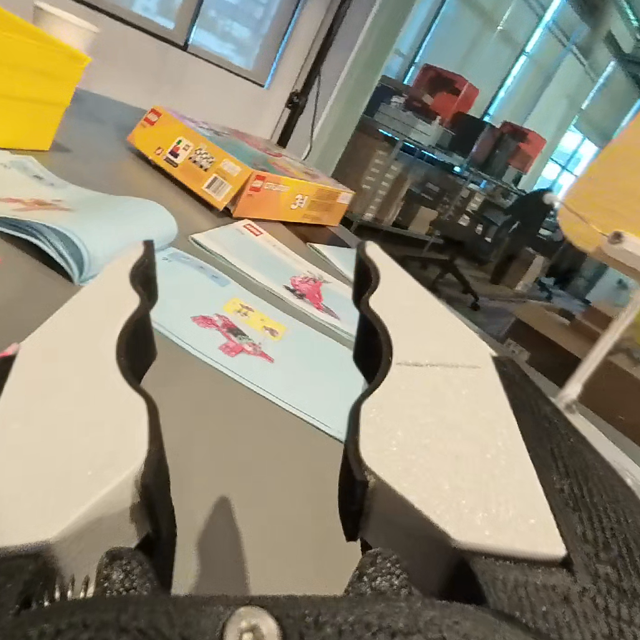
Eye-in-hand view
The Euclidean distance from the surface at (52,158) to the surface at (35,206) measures 158 mm.
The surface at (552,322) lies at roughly 3055 mm from the camera.
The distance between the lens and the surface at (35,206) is 340 mm.
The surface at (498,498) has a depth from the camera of 73 mm.
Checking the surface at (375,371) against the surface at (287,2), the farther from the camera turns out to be the surface at (287,2).
